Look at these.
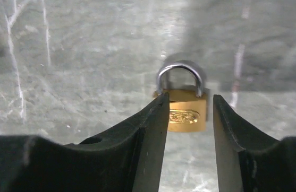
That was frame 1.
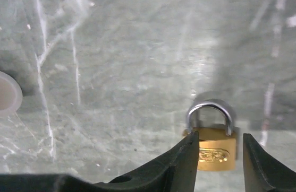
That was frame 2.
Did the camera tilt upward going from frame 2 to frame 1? no
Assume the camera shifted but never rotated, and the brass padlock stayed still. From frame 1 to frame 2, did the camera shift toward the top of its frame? yes
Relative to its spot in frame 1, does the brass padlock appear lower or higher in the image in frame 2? lower
